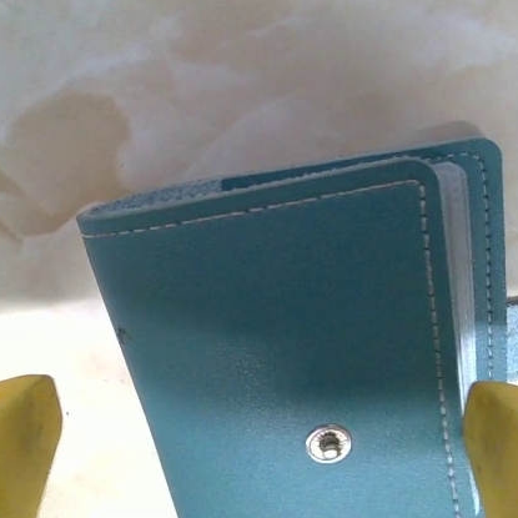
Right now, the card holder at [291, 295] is 2.5 centimetres from the gripper tips.
